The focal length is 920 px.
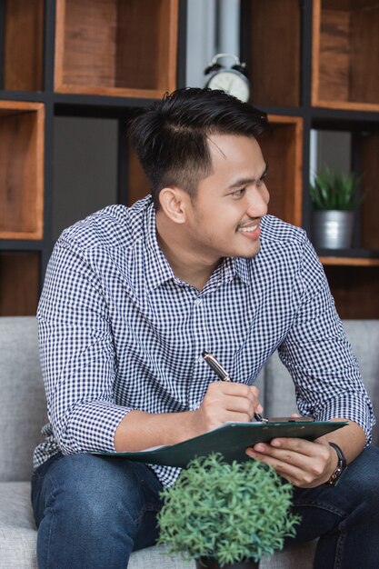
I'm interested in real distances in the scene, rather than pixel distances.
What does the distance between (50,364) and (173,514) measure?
625 mm

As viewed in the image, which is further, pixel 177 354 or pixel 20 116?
pixel 20 116

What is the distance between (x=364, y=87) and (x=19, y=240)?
1244 mm

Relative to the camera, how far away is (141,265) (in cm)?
174

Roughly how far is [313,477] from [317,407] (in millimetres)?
399

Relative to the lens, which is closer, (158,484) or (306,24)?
(158,484)

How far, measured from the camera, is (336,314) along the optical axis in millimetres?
1853

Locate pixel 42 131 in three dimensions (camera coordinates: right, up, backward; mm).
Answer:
(-397, 413, -2471)

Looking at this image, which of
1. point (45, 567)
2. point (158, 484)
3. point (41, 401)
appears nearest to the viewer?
point (45, 567)

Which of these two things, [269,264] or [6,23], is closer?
[269,264]

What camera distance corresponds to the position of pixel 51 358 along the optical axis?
1.58m

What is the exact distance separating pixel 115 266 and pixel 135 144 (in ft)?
0.90

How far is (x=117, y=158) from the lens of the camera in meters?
2.85

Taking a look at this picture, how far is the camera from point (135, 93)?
2539 mm

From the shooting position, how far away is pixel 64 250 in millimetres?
1707

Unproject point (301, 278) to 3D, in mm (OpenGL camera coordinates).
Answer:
(222, 12, -1820)

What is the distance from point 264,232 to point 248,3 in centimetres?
136

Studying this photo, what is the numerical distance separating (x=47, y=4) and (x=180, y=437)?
4.87 feet

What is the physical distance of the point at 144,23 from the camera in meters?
2.71

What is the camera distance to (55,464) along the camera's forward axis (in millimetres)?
1534

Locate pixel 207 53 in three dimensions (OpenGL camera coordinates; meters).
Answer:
(0.06, 0.82, -3.25)

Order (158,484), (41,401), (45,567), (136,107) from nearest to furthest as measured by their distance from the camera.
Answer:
(45,567) < (158,484) < (41,401) < (136,107)

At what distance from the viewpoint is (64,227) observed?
3.20 meters
